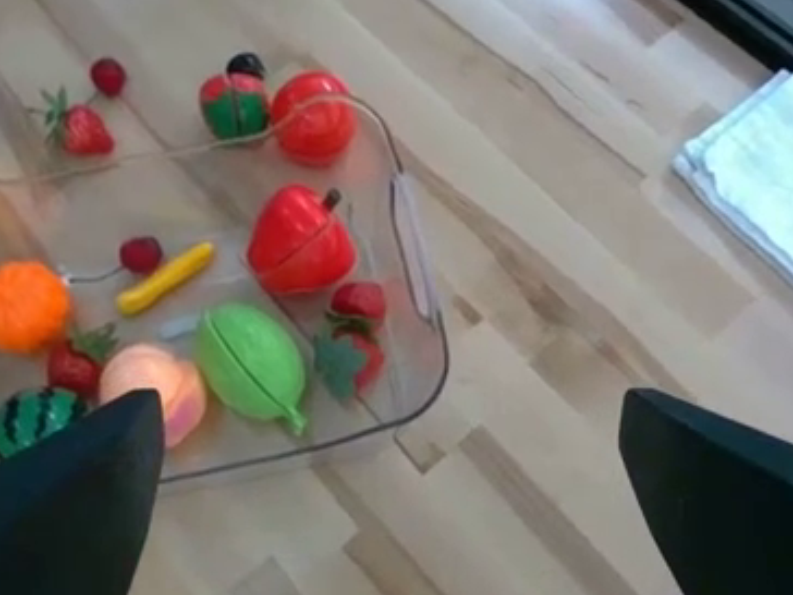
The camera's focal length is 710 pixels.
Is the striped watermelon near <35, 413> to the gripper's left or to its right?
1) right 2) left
2)
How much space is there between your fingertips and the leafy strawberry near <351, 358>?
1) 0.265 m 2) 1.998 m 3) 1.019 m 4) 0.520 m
1)
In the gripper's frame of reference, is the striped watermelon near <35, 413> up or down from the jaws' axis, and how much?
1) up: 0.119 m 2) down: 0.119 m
2)
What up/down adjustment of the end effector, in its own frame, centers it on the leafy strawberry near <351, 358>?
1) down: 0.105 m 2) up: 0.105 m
1)
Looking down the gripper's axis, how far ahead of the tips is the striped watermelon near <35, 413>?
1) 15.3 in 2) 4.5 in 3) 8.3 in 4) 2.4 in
3)
